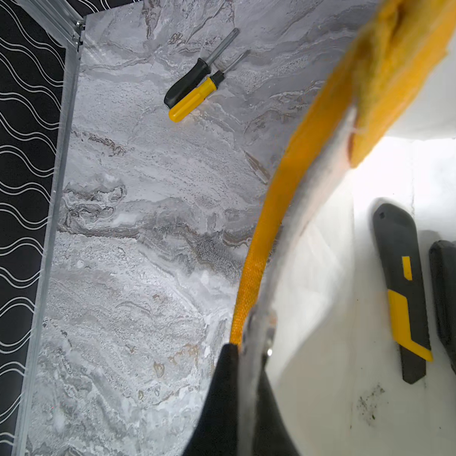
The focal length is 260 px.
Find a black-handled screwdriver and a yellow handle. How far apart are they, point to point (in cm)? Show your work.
Black-handled screwdriver: at (195, 75), depth ≈ 35.0 cm
Yellow handle: at (195, 97), depth ≈ 34.6 cm
Gap across the image ≈ 3.0 cm
Depth gap = 35.0 - 34.6 = 0.4 cm
Total distance = √(gap across the image² + depth gap²) = √(3.0² + 0.4²) = 3.0 cm
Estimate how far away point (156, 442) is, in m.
0.28
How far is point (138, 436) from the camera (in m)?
0.29
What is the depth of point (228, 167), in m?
0.33
